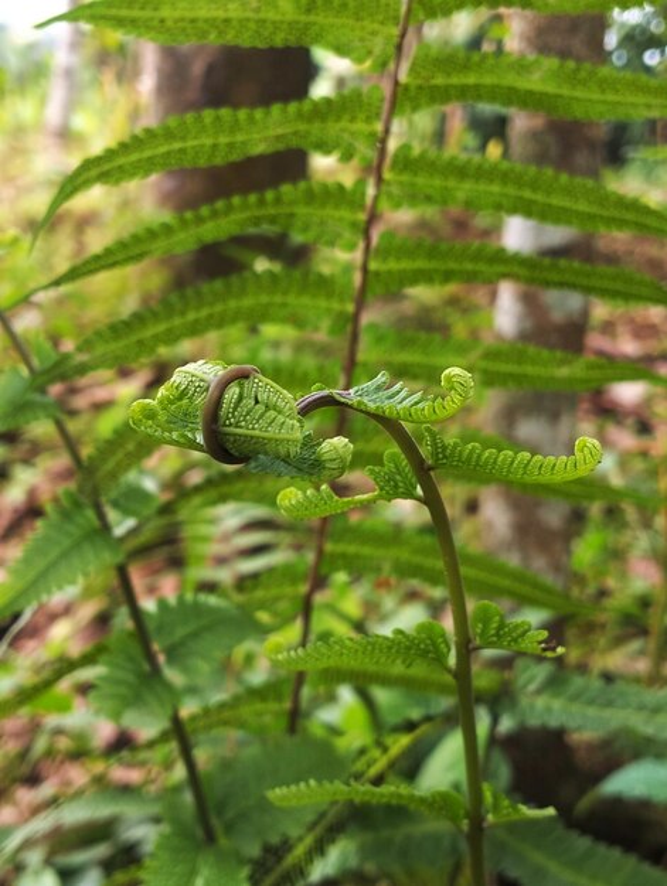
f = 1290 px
- open gripper how much for the small plant at pixel x=402, y=472?
a. 18.5 cm
b. 11.9 cm
- b
- Check which of the fern leaflet at pixel x=230, y=139 and the small plant at pixel x=402, y=472 is farther from the camera.
a. the small plant
b. the fern leaflet
- b
